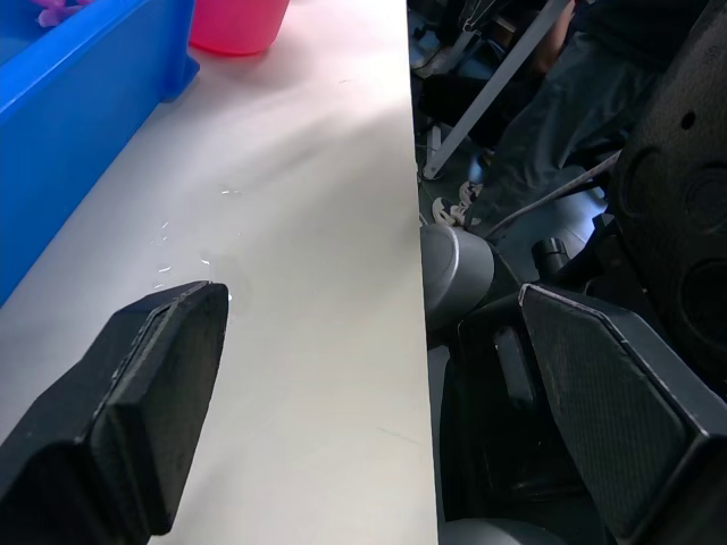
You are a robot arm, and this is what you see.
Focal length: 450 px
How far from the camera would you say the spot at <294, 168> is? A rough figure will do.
Maybe 10 in.
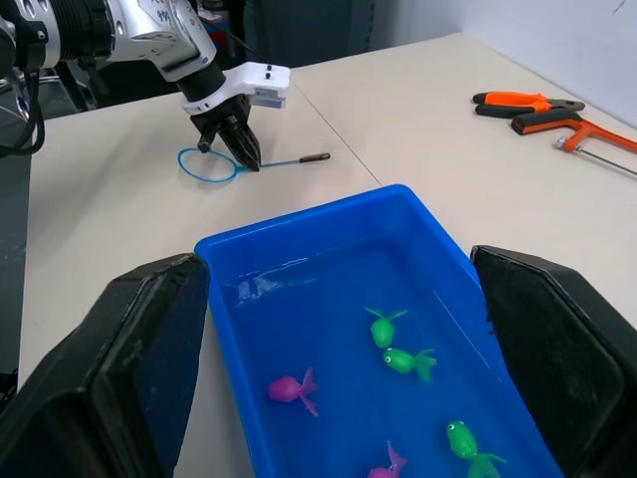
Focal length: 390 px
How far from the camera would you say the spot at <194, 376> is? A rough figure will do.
Maybe 3 in.
